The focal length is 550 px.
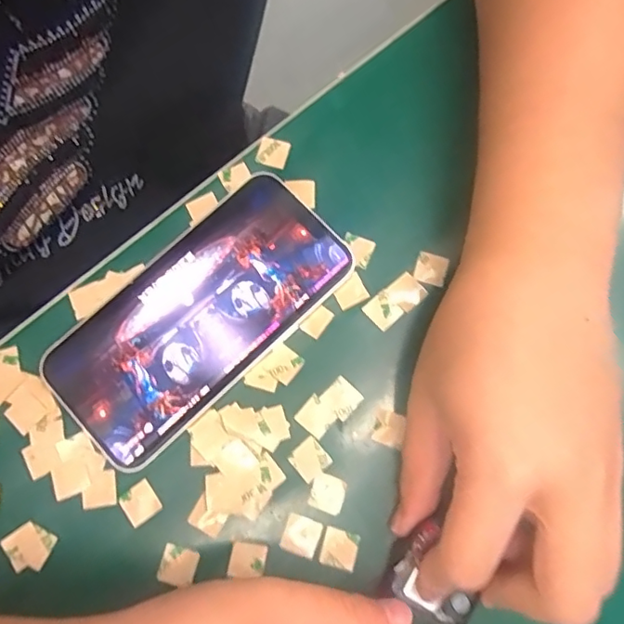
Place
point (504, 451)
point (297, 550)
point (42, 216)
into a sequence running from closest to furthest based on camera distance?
point (504, 451)
point (297, 550)
point (42, 216)

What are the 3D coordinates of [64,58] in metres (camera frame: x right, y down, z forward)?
(-0.096, -0.099, 0.213)

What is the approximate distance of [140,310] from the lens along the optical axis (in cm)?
25.8

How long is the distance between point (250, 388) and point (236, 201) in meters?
0.09

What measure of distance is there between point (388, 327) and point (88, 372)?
0.14 meters

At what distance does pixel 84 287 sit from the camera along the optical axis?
269mm

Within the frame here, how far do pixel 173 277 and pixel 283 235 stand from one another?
0.06 metres

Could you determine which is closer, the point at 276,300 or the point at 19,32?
the point at 19,32

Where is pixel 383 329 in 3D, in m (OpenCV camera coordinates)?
(0.034, 0.008, 0.264)

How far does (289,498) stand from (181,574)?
5.6 cm

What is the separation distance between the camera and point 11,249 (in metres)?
0.26

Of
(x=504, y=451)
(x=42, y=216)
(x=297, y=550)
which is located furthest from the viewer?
(x=42, y=216)

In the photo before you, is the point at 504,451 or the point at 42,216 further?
the point at 42,216

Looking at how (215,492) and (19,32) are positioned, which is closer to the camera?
(19,32)

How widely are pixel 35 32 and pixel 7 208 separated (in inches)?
3.45

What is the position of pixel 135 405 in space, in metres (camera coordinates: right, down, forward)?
(-0.080, 0.042, 0.248)

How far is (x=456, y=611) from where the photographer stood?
0.23 m

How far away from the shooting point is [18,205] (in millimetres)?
255

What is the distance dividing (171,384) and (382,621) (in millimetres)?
130

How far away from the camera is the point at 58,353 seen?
0.834ft

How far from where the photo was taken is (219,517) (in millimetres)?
242

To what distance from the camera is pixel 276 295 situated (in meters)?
0.26

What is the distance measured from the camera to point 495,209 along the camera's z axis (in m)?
0.22
